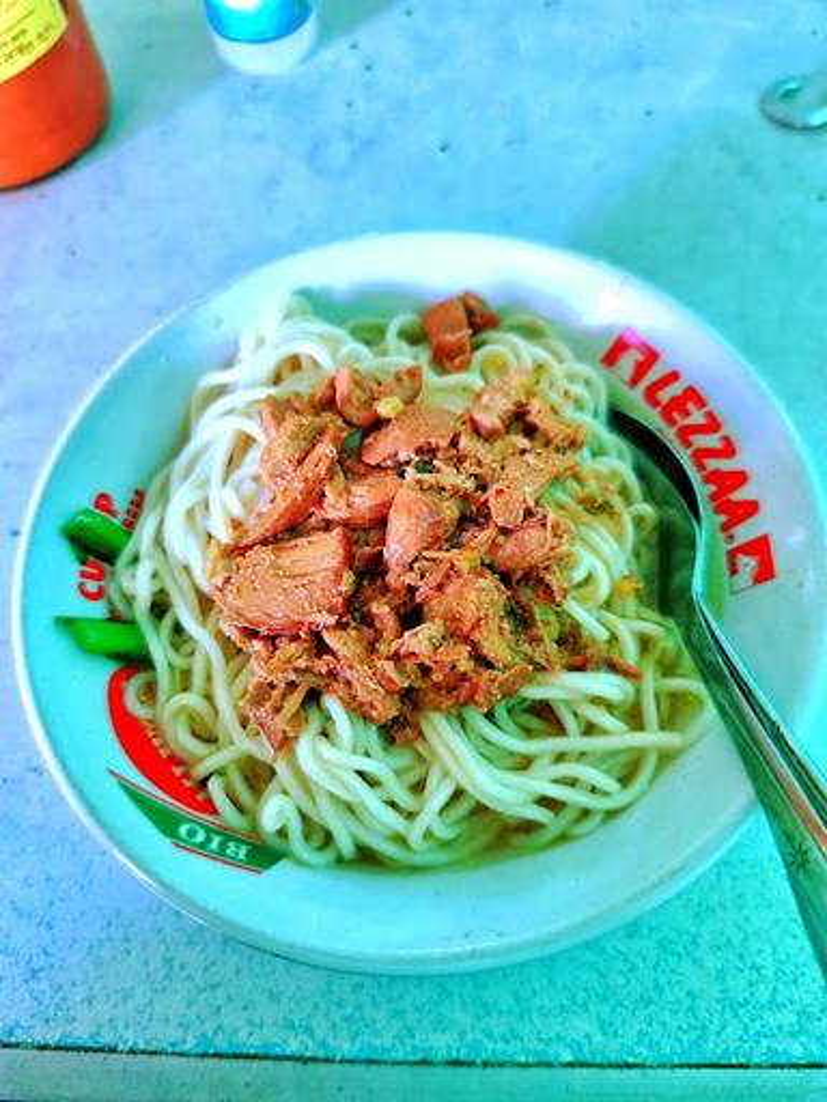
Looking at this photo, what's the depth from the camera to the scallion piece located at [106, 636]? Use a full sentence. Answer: Looking through the camera, the scallion piece located at [106, 636] is about 15.3 inches away.
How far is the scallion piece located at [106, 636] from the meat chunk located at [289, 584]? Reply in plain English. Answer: Straight-line distance, the scallion piece located at [106, 636] to the meat chunk located at [289, 584]: 2.0 inches.
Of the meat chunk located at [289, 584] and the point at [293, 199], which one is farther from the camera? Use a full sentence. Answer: In this photo, of the point at [293, 199] and the meat chunk located at [289, 584], the more distant one is the point at [293, 199].
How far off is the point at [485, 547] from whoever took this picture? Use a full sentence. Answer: The estimated depth of the point at [485, 547] from the camera is 14.8 inches.
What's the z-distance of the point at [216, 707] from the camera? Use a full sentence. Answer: Relative to the camera, the point at [216, 707] sits at a depth of 15.3 inches.
